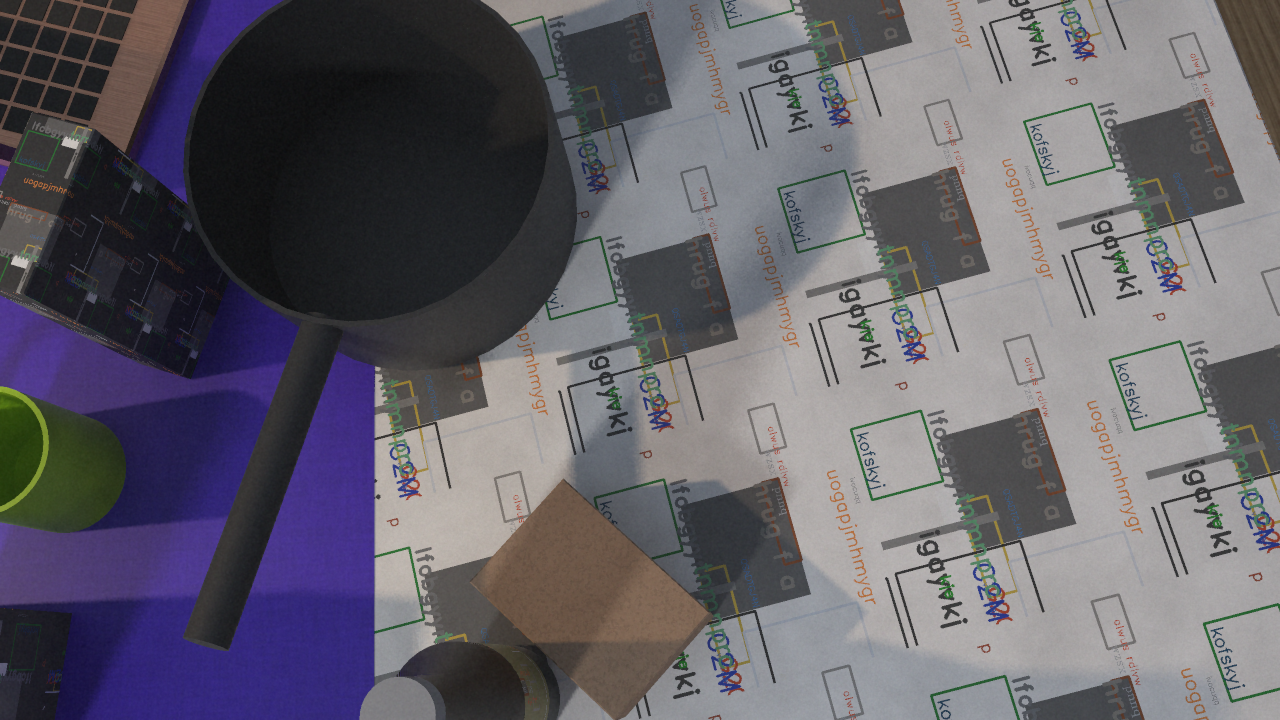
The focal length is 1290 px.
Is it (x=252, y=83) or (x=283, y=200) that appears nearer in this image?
(x=252, y=83)

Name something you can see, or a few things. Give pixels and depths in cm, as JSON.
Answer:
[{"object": "pot", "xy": [370, 212], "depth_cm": 79.1}]

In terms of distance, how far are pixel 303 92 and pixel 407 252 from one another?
11.4 cm

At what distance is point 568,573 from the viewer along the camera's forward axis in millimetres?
675

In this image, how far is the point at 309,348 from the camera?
65.5cm

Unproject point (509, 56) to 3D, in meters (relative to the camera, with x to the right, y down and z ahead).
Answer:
(-0.074, -0.172, 0.732)

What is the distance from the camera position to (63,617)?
74.3cm

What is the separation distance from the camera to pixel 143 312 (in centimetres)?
70.6

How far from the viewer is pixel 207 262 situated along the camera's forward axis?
0.760 metres

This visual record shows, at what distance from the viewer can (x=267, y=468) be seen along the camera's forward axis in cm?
63.0

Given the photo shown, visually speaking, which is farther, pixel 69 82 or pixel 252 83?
pixel 69 82

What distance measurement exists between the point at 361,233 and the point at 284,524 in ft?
0.594

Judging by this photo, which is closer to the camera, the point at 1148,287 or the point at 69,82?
the point at 1148,287

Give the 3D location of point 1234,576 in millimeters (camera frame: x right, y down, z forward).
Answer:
(325, 118, 705)

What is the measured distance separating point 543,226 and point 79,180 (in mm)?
229

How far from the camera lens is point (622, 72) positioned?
804 mm

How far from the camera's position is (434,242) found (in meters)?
0.783

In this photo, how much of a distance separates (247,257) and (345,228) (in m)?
0.072
